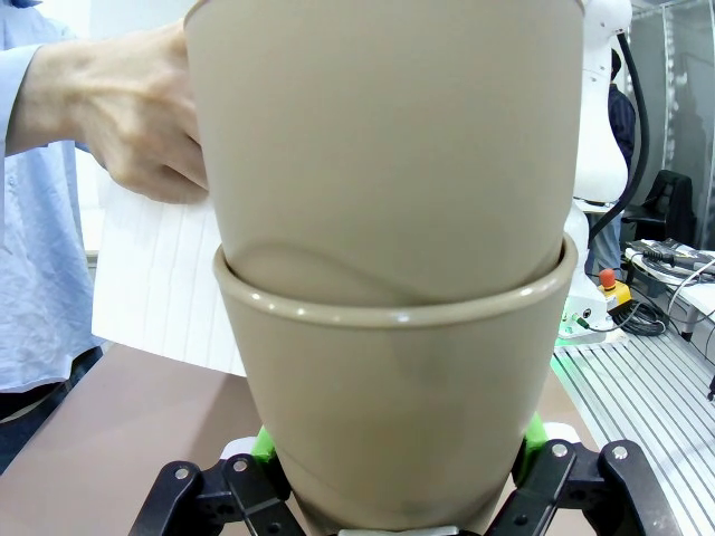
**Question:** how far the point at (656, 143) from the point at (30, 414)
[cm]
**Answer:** About 417.2 centimeters

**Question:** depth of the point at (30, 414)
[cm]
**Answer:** About 36.4 centimeters

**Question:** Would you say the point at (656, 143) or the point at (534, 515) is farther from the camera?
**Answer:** The point at (656, 143)

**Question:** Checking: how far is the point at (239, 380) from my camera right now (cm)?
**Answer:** About 45.7 centimeters

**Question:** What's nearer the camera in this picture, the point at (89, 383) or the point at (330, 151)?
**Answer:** The point at (330, 151)

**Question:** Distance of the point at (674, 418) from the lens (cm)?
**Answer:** About 50.6 centimeters

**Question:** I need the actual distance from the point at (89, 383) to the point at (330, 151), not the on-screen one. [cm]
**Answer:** About 53.3 centimeters

